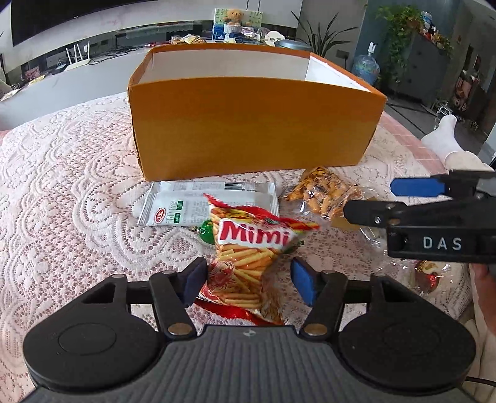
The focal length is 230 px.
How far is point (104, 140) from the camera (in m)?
0.292
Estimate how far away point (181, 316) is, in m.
0.067
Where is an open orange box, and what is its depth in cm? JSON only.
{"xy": [248, 124], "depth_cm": 21.9}
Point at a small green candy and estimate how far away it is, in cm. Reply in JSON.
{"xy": [206, 231], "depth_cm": 19.3}
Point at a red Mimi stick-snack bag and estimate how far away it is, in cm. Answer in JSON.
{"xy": [248, 248], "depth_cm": 13.3}
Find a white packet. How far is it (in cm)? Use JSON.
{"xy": [186, 201], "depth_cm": 21.9}
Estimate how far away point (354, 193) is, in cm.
22.0
